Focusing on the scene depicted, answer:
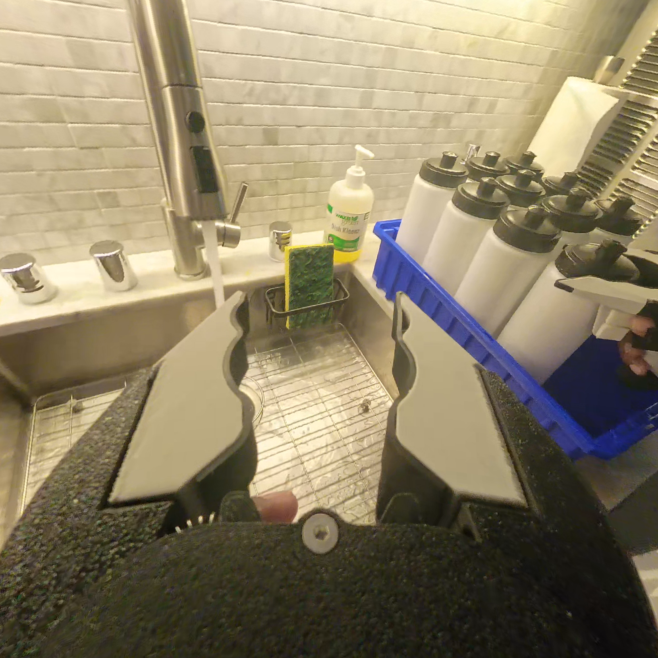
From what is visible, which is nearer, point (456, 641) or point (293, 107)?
point (456, 641)

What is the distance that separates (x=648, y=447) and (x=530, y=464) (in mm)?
529

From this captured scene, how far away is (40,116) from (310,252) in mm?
380

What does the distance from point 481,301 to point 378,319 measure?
0.221m

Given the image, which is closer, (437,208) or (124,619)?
(124,619)

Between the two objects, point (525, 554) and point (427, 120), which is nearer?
point (525, 554)

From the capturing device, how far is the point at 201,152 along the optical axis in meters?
0.225

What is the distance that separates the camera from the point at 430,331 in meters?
0.110

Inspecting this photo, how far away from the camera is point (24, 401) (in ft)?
1.614

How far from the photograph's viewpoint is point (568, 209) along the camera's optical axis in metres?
0.372

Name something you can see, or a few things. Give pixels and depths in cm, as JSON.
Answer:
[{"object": "sink", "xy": [47, 343], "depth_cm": 45.6}]

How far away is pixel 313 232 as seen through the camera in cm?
67.8

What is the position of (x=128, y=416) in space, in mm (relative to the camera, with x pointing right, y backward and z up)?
(-48, -76, -21)

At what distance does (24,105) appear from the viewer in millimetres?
367

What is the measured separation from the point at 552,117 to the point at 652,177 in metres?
0.231

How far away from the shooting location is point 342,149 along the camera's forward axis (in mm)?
581

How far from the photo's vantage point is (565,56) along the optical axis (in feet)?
2.141

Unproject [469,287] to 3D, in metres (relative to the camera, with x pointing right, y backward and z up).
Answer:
(0.176, -0.403, 0.054)
